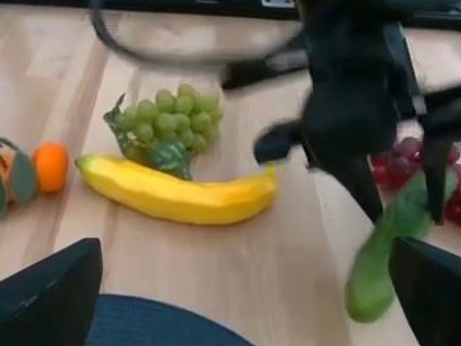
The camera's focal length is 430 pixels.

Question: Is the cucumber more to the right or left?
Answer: Right

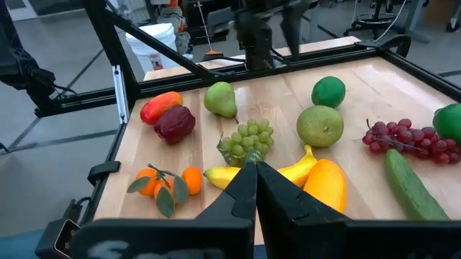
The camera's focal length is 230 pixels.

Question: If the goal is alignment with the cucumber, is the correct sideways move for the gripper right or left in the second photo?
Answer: Right

